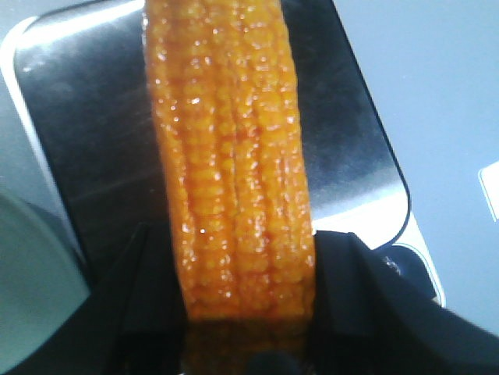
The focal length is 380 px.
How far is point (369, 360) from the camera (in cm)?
8.1
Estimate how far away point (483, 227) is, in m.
0.23
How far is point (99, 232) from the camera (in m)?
0.14
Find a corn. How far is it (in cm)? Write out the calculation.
Location: (221, 68)
Edges: (164, 169), (301, 155)
Size in the image = √((301 − 164)² + (169 − 155)²) = 138 px
Real size ≈ 3.5 cm
Distance = focal length × real size / size in the image = 380 × 3.5 / 138 = 9.6 cm
